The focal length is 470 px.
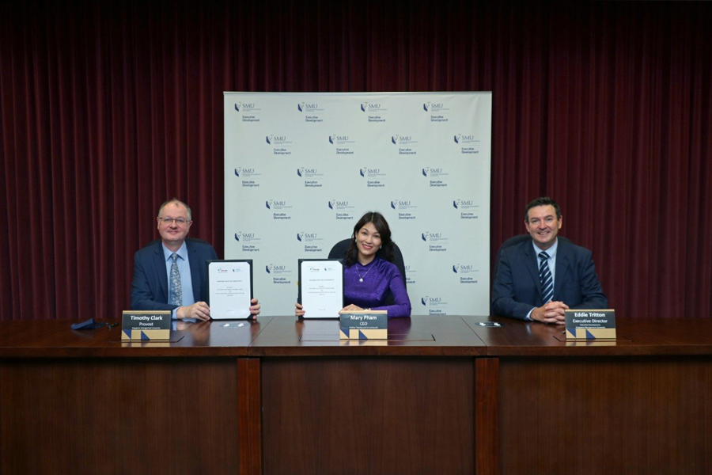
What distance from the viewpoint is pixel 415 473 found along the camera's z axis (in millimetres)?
1805

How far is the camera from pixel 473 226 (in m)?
3.82

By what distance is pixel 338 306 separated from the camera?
233 centimetres

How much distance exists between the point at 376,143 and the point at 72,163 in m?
2.61

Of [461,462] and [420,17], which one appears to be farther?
[420,17]

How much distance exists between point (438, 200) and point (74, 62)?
10.7ft

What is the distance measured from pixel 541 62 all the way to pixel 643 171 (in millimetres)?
1267

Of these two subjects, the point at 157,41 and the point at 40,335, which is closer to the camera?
the point at 40,335

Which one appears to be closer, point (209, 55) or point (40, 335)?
point (40, 335)

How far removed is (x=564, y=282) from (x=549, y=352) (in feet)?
2.88

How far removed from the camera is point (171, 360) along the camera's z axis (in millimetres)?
1814

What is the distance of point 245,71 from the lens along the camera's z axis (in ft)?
13.2

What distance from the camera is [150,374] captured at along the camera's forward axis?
1815 mm

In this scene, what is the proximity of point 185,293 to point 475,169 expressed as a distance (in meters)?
2.40

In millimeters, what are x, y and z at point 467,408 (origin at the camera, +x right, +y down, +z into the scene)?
(428, 652, 1815)

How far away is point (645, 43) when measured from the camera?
13.1 ft

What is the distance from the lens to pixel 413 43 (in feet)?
13.0

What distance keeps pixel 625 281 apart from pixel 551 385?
9.14 ft

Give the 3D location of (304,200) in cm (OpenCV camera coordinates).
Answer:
(-42, -30, 384)

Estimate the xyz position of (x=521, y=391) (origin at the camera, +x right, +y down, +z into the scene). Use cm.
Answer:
(63, 58, 180)

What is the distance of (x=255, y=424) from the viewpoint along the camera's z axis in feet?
5.84
